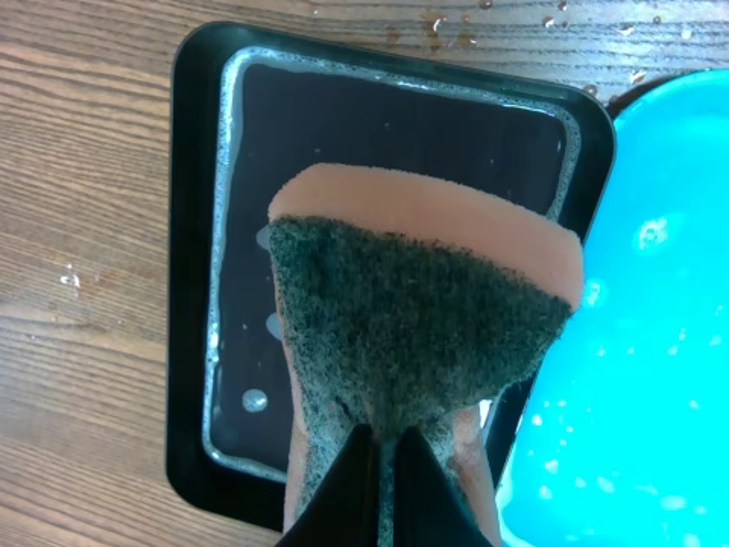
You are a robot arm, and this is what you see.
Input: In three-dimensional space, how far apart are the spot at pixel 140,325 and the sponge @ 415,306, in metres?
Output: 0.273 metres
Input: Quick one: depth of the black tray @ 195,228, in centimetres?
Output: 26.0 centimetres
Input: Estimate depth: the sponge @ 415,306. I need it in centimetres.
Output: 9.0 centimetres
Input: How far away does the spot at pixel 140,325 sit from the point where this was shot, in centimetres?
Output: 31.7 centimetres
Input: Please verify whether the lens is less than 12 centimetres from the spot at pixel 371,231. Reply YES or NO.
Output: YES
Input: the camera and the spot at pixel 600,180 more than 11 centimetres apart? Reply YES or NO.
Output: YES
